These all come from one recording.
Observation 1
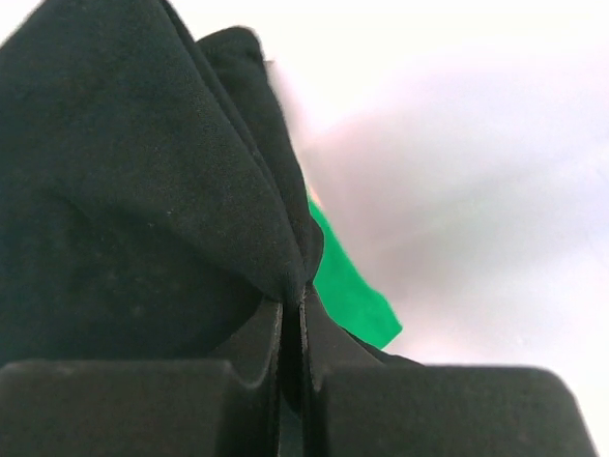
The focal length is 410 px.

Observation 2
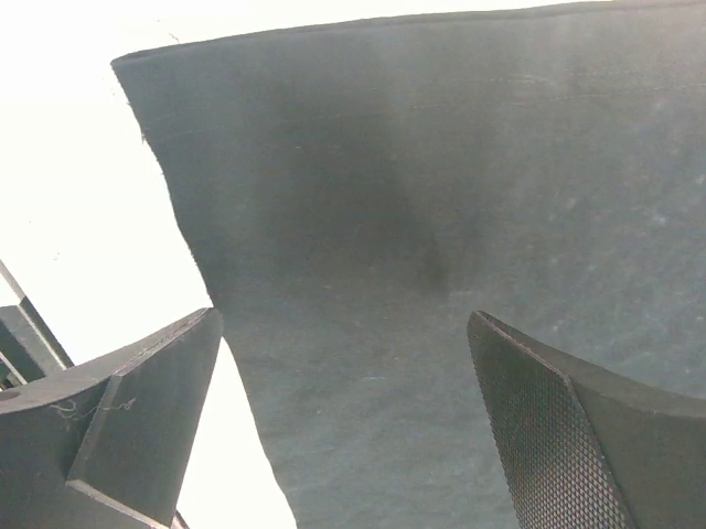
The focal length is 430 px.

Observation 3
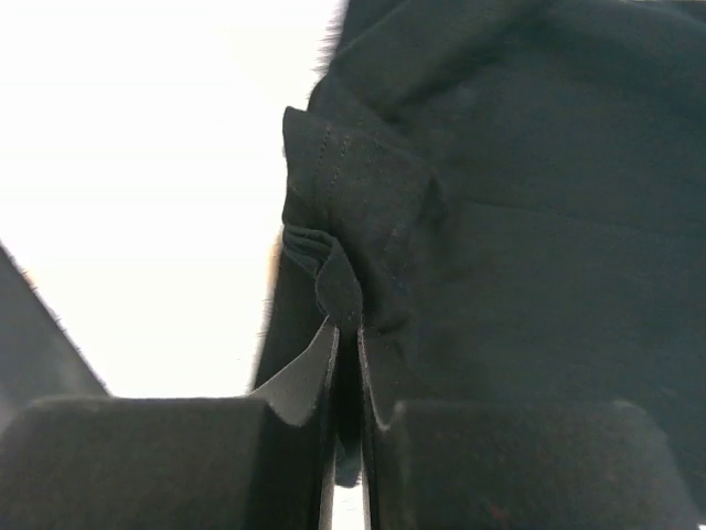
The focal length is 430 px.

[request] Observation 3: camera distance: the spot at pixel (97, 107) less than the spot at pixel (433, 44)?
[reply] No
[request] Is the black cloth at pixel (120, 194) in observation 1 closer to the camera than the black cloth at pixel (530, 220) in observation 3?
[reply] Yes
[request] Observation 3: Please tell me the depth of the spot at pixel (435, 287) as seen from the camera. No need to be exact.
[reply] 7 inches
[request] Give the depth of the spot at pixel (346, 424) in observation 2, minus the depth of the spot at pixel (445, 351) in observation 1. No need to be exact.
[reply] -6 inches
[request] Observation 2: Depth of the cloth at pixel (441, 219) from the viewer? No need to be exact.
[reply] 6 inches
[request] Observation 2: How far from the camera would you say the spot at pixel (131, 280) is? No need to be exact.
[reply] 6 inches
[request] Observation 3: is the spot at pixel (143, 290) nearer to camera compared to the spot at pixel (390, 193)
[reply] No
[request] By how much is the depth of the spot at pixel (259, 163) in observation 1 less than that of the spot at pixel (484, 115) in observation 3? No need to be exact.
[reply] 2 inches
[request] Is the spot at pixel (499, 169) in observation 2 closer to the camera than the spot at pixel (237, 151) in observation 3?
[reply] Yes
